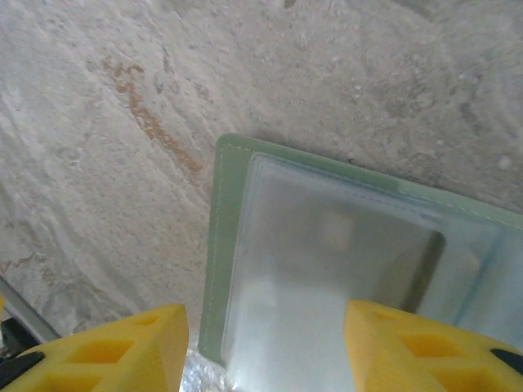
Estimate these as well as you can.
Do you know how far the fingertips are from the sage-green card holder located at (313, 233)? 29 millimetres
